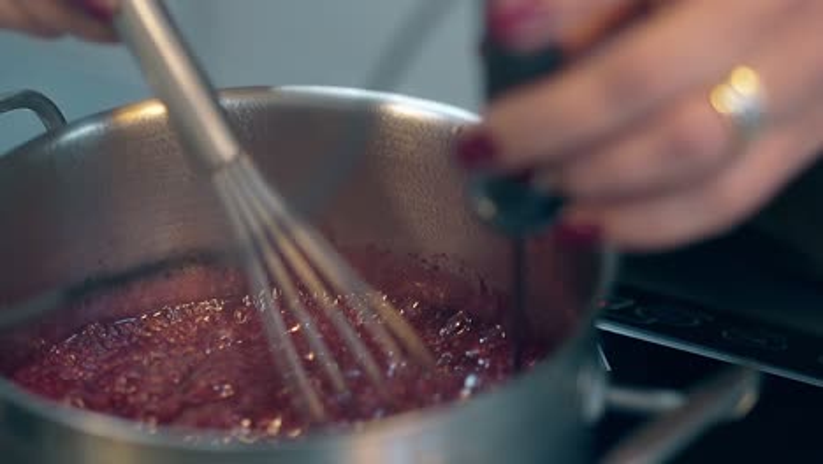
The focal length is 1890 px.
Along the camera's viewing axis, the red syrup in pot at 243,369 is 0.662 metres out.
The camera sees the surface at 444,231 at a depth of 0.703 metres.
The direct distance between the red syrup in pot at 243,369 and the surface at 444,231 works out to 0.095 metres.
